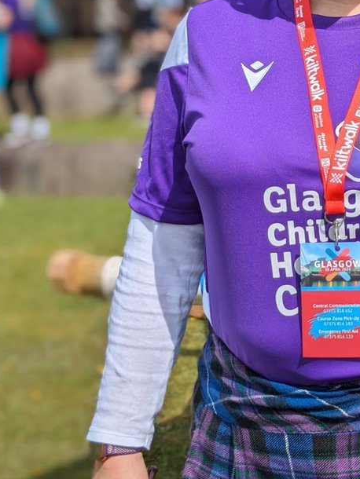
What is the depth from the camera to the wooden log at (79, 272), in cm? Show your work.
Edge pixels: (46, 272), (101, 272)
Actual span across the line of sight ≈ 12.7 cm
Span in the image = 101 − 46 = 55 px
Focal length ≈ 1020 px
Depth = focal length × actual span ÷ span in the image = 1020 × 12.7 ÷ 55 = 235.5 cm
